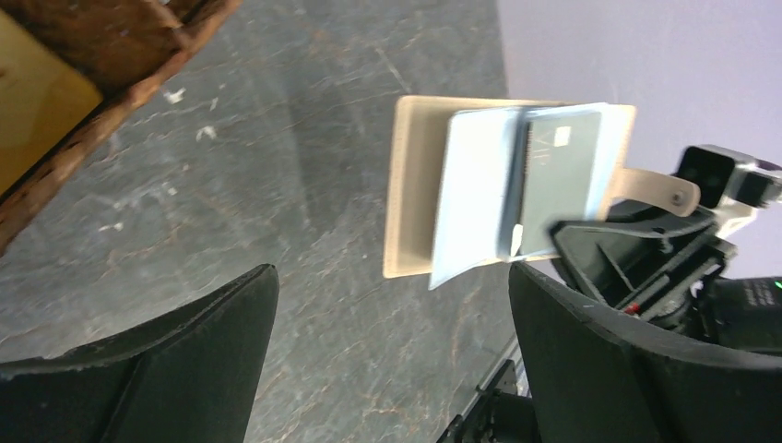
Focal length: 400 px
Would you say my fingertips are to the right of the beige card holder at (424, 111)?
Nope
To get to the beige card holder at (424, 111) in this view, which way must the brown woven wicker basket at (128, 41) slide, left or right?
right
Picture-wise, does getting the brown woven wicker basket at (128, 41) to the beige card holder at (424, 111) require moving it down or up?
down
